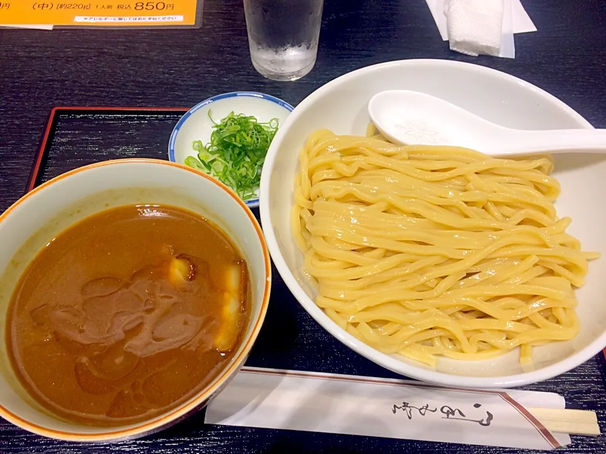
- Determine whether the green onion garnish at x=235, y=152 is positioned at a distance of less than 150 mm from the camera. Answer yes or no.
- no
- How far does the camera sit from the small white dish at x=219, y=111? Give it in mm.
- 392 mm
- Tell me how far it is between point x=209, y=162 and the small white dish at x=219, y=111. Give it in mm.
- 49 mm
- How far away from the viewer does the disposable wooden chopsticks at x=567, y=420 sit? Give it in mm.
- 269 mm
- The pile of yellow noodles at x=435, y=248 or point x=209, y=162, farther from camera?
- point x=209, y=162
